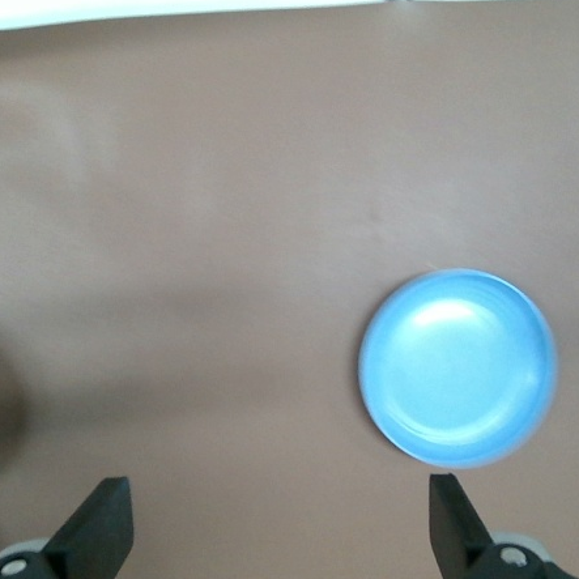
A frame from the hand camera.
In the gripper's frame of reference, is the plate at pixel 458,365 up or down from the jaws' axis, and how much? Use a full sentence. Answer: For the arm to point straight at the plate at pixel 458,365, its up/down shift in gripper coordinates is 5 centimeters down.
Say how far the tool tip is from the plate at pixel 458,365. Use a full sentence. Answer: From the fingertips, the distance to the plate at pixel 458,365 comes to 39 centimeters.
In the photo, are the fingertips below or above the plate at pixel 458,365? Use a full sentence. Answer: In the photo, the fingertips are below the plate at pixel 458,365.
